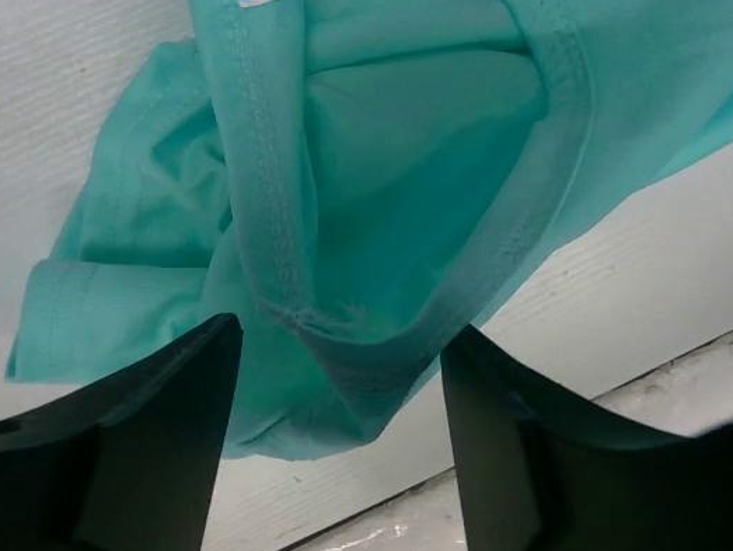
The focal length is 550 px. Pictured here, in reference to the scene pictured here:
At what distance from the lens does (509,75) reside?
0.17m

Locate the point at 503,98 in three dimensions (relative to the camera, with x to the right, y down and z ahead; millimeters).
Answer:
(44, -57, 175)

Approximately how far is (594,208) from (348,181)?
0.09 metres

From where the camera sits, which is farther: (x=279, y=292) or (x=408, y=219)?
(x=408, y=219)

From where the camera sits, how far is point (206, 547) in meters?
0.27

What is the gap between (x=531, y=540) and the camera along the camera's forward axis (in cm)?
6.9

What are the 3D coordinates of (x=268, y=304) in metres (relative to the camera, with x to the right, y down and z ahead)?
(-0.027, 0.008, 0.151)

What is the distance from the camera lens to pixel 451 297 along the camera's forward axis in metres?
0.14

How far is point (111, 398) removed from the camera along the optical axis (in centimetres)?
8.7

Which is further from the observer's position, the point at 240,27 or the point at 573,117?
the point at 573,117

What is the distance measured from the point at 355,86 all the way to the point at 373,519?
0.738ft

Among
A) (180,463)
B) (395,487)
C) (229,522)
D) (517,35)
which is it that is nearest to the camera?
(180,463)

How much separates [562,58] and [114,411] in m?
0.16

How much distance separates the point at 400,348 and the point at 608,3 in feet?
0.41

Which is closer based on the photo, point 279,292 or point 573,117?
point 279,292

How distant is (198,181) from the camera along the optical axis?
6.74 inches

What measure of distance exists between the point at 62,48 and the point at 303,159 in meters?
0.08

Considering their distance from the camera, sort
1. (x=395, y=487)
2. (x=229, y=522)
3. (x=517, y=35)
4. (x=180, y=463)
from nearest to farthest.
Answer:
(x=180, y=463) < (x=517, y=35) < (x=229, y=522) < (x=395, y=487)

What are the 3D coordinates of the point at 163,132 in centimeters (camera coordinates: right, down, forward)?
(-6.2, -4.4, 16.4)

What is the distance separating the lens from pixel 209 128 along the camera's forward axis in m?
0.17

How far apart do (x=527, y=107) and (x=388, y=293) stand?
76 mm

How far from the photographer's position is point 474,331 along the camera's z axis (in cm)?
12.7

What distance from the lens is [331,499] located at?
0.909 feet
